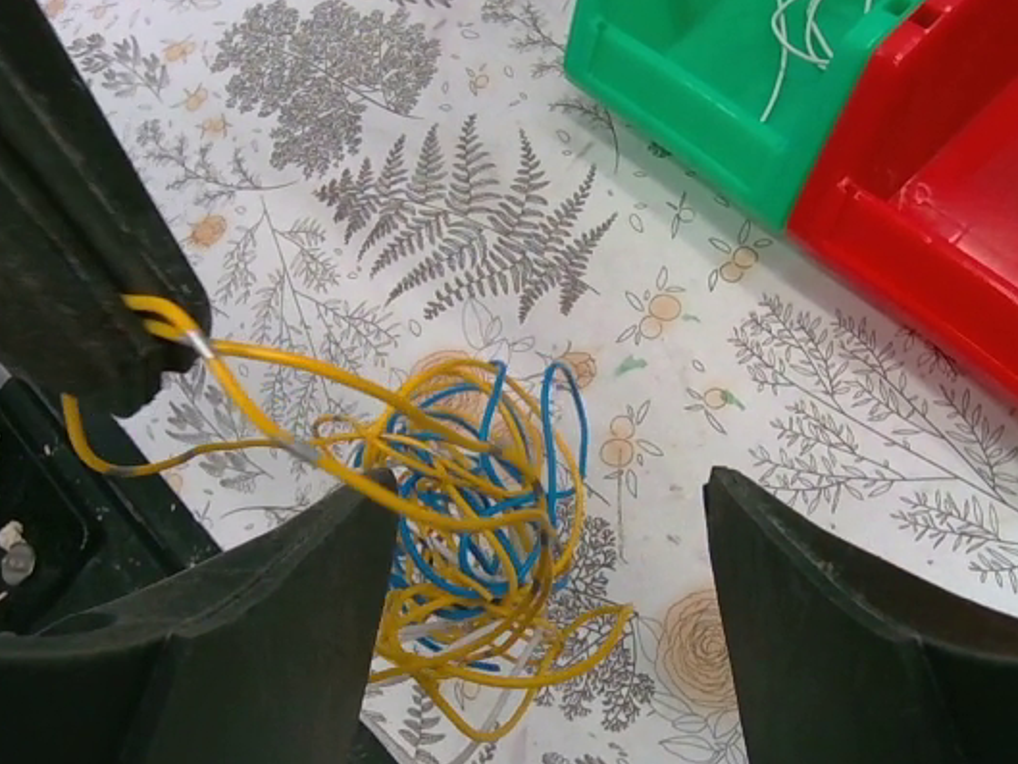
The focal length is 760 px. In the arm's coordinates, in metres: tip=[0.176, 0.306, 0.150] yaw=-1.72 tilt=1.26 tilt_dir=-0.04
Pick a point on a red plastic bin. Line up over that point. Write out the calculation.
Red plastic bin: at (990, 185)
Spot straight below the gripper: (671, 575)
Offset right in the picture ≈ 0.125 m
Offset up in the picture ≈ 0.134 m
Picture right, in the arm's axes = (cos(yaw), sin(yaw)) = (cos(-1.72), sin(-1.72)) = (-0.149, -0.989)
Picture up, in the arm's axes = (-sin(yaw), cos(yaw)) = (0.989, -0.149)
Move = offset right × picture right + offset up × picture up = 0.125 × (-0.149, -0.989) + 0.134 × (0.989, -0.149) = (0.114, -0.144) m
Goal = tip + move = (0.176, 0.306) + (0.114, -0.144) = (0.290, 0.162) m
Distance to move = √(0.114² + (-0.144)²) = 0.184 m
Lined up to begin with (within 0.02 m)? 0.184 ≥ 0.02, so no
